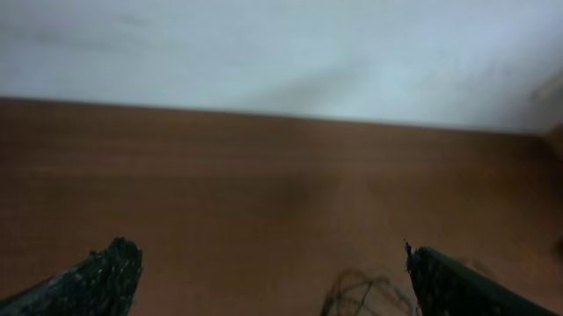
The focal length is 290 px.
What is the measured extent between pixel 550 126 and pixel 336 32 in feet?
2.551

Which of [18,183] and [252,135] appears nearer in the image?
[18,183]

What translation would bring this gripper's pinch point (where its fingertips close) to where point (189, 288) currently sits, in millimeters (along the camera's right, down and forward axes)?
(-126, 145, 293)

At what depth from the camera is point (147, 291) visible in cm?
37.3

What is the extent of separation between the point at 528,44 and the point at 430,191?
33.7cm

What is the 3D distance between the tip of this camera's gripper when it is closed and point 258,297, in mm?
353

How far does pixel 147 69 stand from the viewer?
1.561 ft

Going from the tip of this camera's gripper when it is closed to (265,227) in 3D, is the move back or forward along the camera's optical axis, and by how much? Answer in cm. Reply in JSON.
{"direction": "forward", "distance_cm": 37.3}

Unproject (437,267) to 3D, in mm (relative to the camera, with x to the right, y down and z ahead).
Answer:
(46, 32, 84)

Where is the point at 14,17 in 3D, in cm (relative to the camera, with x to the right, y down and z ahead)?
(-35.8, -19.0, 38.0)

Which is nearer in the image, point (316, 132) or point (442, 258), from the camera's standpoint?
point (442, 258)

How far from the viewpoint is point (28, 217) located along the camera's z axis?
15.18 inches

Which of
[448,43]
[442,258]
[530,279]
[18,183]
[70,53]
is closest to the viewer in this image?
[442,258]

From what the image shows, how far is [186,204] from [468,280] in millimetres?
435

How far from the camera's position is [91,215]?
0.408 meters

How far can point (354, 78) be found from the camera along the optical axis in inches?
21.96

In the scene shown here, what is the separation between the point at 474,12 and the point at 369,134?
0.299 metres

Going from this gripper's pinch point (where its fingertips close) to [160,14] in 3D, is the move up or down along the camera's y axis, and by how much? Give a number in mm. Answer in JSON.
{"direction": "up", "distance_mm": 239}

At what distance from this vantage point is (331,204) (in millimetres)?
529

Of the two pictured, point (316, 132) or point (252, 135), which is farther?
point (316, 132)

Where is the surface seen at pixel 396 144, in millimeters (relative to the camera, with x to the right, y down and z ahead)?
(271, -33, 678)

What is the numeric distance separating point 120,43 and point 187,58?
0.099 meters

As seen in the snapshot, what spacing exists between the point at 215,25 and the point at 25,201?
1.210ft

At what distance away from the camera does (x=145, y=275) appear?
0.383 meters

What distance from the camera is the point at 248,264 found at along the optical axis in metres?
0.428

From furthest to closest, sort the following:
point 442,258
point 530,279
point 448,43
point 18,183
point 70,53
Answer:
point 530,279
point 448,43
point 70,53
point 18,183
point 442,258

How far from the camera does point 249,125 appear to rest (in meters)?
0.587
